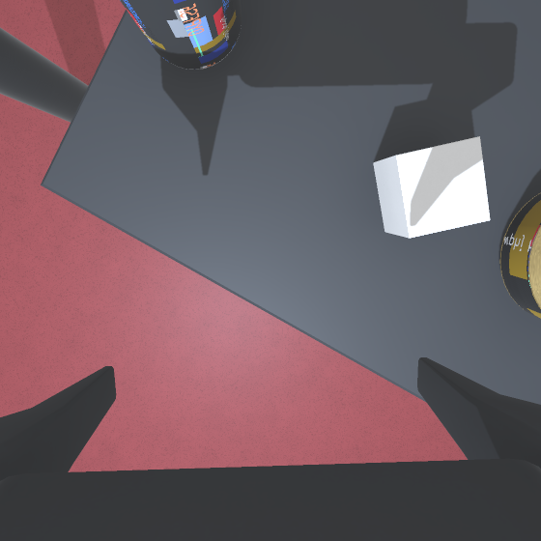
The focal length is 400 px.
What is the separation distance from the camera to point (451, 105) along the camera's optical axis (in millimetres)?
230

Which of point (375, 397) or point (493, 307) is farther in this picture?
point (375, 397)

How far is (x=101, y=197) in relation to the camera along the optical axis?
0.770 feet

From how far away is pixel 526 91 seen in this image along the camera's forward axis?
23.0 cm

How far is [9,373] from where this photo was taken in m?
1.15

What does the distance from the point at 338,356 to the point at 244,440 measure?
37.6 cm

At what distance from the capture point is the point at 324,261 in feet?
0.80

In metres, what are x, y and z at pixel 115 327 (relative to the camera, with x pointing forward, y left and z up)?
(1.131, 0.436, -0.162)

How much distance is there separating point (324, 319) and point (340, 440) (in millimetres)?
1083

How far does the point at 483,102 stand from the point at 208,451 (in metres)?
1.20

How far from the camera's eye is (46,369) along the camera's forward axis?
114.7 centimetres

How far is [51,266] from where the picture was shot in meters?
1.10

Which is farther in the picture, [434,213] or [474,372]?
[474,372]

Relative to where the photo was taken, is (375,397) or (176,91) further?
(375,397)

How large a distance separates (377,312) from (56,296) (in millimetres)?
1085

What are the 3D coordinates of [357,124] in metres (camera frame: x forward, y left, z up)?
(0.231, -0.050, 0.084)

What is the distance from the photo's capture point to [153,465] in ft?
3.96

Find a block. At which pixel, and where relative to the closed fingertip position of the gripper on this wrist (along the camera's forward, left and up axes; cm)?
(433, 188), offset (6.0, -8.1, 7.7)
